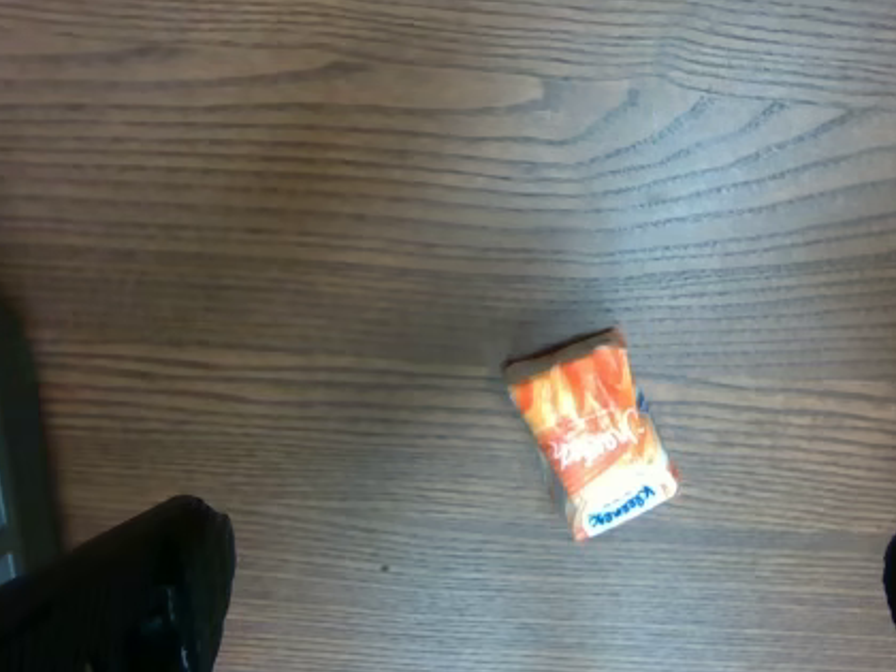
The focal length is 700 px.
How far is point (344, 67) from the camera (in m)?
0.282
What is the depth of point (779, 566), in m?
0.326
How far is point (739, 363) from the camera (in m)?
0.311
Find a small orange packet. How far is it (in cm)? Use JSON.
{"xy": [572, 385], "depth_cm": 27.5}
